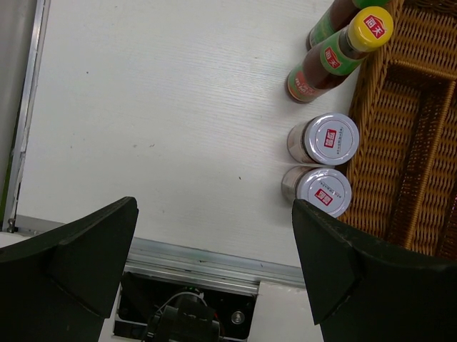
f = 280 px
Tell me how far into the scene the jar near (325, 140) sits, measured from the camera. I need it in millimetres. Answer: 319 mm
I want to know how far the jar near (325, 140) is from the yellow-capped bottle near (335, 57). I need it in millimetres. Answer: 93 mm
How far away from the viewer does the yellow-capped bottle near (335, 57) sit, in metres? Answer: 0.261 m
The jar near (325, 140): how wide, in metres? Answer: 0.056 m
